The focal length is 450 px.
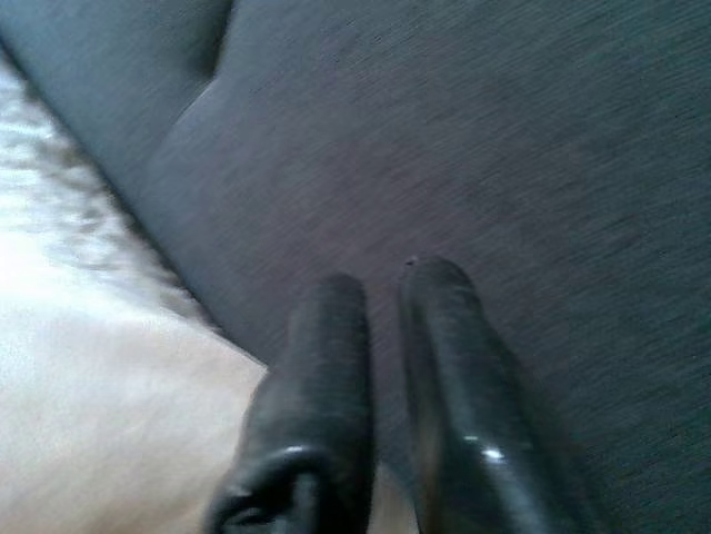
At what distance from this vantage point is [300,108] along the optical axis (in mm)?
167

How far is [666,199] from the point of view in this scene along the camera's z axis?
107mm

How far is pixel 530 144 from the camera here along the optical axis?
122mm

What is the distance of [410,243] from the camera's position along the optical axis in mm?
146

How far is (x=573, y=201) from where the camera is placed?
0.384ft

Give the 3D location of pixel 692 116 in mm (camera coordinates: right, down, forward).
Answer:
(80, -35, 103)

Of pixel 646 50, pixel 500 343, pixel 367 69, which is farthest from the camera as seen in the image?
pixel 367 69

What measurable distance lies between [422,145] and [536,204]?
0.129ft

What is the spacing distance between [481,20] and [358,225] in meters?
0.07

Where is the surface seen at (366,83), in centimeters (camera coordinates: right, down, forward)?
(0.3, -6.1, 14.7)

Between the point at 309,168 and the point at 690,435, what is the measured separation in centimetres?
14.1

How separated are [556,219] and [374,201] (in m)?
0.06

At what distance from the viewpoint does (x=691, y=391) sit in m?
0.11

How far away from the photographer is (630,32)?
4.21 inches

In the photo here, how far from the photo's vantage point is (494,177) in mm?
128

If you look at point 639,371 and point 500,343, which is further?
point 639,371

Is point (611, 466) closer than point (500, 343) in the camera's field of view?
No

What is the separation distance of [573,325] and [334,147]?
0.10m

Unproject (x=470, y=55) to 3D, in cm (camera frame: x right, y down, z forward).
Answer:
(3.4, -6.2, 12.8)

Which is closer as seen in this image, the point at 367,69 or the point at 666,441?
the point at 666,441

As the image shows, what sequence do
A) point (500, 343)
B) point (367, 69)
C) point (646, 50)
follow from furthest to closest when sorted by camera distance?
point (367, 69) > point (646, 50) > point (500, 343)

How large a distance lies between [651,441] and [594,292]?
1.60 inches

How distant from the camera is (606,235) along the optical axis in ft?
0.37
